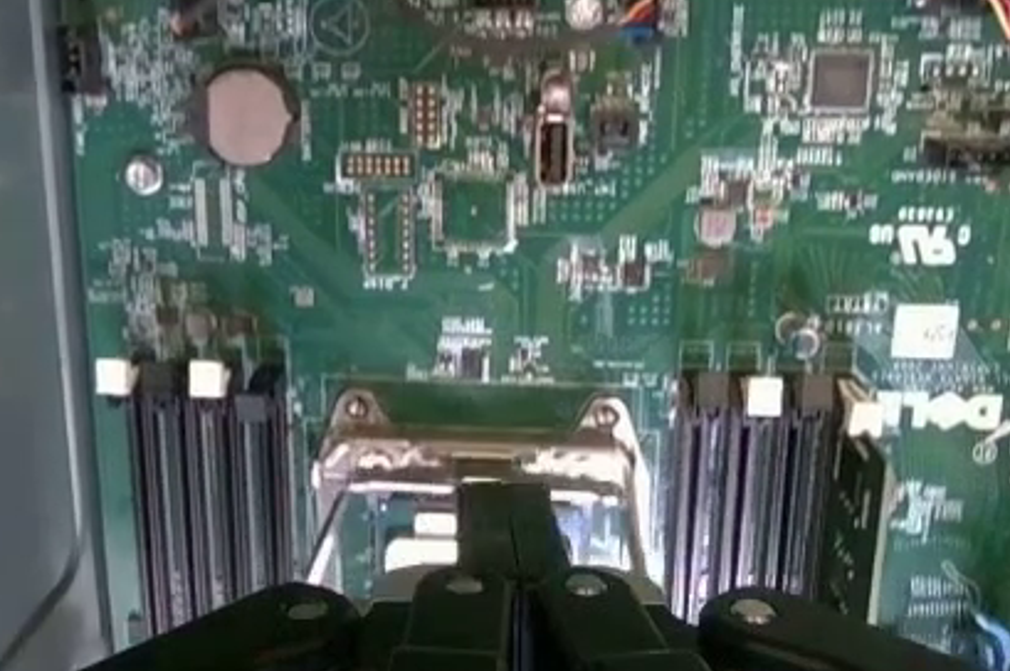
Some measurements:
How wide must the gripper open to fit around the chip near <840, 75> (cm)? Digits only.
1.2
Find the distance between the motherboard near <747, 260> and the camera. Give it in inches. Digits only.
8.1
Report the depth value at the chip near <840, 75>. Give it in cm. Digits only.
19.6
